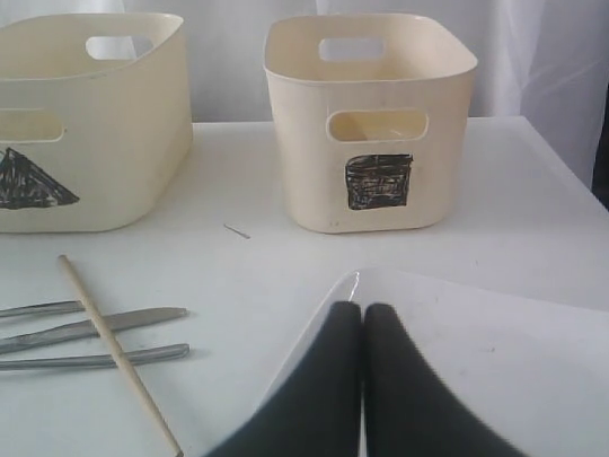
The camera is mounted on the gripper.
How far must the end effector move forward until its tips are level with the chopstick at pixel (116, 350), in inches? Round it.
8 in ahead.
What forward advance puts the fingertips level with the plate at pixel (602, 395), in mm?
About 155 mm.
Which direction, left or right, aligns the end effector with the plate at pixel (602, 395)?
That's right.
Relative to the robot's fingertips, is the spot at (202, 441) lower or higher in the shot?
The spot at (202, 441) is lower in the shot.
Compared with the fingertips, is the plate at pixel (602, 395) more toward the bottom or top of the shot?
The plate at pixel (602, 395) is nearer the bottom of the shot than the fingertips.
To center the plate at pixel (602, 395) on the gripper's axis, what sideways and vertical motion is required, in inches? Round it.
The in-plane displacement from the gripper axis to the plate at pixel (602, 395) amounts to 6 in to the right and 6 in down.
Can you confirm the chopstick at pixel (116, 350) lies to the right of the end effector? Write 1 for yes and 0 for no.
0
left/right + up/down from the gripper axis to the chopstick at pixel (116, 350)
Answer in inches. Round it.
Move the gripper 6 in to the left and 6 in down.
